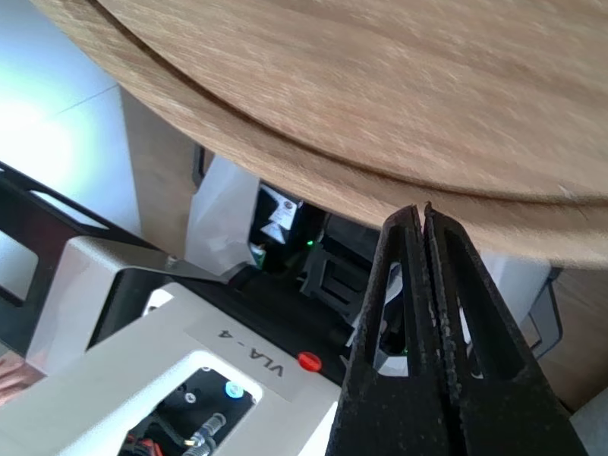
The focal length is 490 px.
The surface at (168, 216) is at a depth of 1414 mm.
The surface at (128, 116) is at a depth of 1234 mm.
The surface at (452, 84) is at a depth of 127 mm.
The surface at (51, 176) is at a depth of 1139 mm.
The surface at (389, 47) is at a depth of 133 mm.
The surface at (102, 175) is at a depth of 1273 mm.
